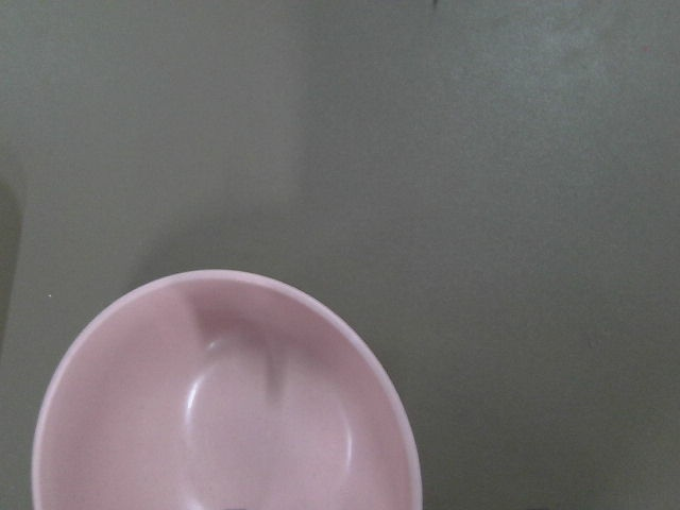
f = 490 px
Q: Between the spot at column 655, row 391 and the spot at column 137, row 34, which is further from where the shot was taken?
A: spot at column 137, row 34
Q: How far does the spot at column 567, row 390 lie from the point of view of this shot (cm)? Leave out the unit.
A: 18.9
Q: Estimate the camera's range to the spot at column 590, row 442. [cm] Leave out the unit.
A: 18.6
